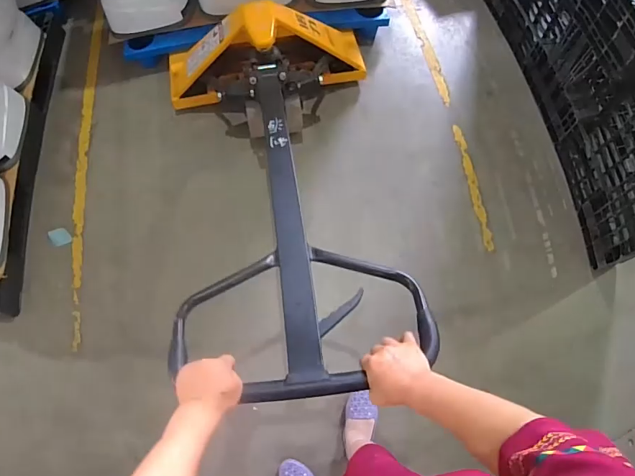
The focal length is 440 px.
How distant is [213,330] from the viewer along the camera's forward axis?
1.280m

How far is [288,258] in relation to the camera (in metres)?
0.709

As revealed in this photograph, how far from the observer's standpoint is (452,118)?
1528 millimetres

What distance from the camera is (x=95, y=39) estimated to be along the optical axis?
1.579 meters

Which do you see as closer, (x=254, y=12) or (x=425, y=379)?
(x=425, y=379)

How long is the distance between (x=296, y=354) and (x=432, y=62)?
135.2 cm

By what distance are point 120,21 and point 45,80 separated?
446 mm

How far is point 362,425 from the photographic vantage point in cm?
114.0

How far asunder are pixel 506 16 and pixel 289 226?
4.990ft

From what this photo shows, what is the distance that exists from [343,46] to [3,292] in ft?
4.564

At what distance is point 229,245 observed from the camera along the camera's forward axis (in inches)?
52.70

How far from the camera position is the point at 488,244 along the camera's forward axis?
4.528ft

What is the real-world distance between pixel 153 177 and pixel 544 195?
1.368m

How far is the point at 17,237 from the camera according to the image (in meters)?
1.246

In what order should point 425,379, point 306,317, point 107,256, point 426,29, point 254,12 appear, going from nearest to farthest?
point 425,379
point 306,317
point 254,12
point 107,256
point 426,29

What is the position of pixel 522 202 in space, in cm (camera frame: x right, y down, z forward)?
(72.8, -11.5, 143.5)

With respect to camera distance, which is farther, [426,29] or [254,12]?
[426,29]

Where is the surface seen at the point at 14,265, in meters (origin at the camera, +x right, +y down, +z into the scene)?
(-0.999, 0.101, 1.225)

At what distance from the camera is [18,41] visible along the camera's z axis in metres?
1.239

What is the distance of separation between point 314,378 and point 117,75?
4.772 ft

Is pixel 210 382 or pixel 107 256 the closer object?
pixel 210 382

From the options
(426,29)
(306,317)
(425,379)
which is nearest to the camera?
(425,379)

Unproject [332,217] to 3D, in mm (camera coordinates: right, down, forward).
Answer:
(49, -64, 1396)
